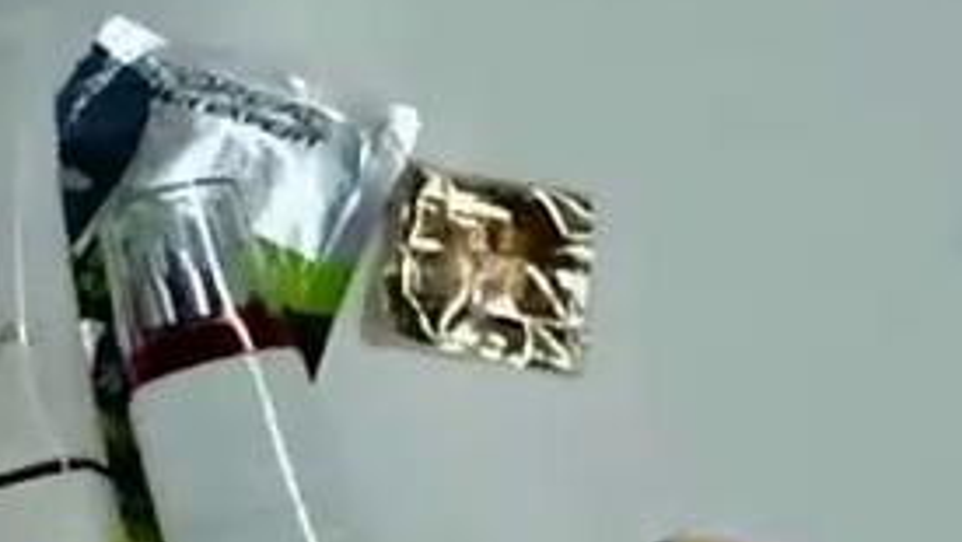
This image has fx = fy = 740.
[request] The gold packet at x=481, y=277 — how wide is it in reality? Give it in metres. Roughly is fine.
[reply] 0.06 metres
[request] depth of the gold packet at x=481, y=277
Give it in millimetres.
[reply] 211 millimetres, roughly.
